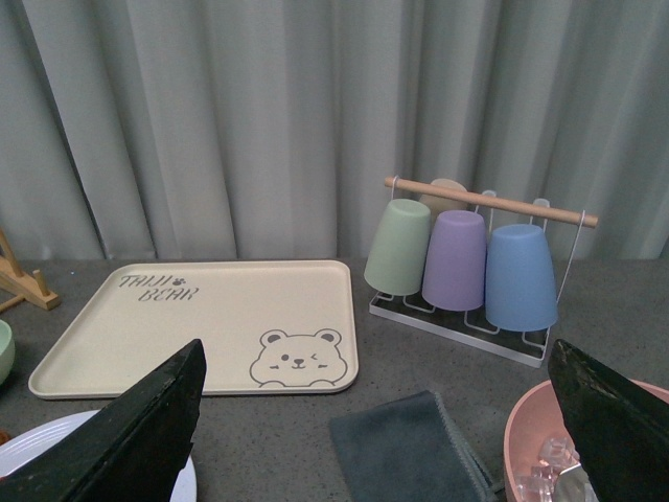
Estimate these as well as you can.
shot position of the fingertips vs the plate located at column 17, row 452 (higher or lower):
higher
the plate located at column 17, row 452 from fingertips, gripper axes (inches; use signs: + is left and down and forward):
(11.7, 10.8, 6.3)
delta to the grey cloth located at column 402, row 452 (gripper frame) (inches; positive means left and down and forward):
(-2.2, 11.3, 6.7)
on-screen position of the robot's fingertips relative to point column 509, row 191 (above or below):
below
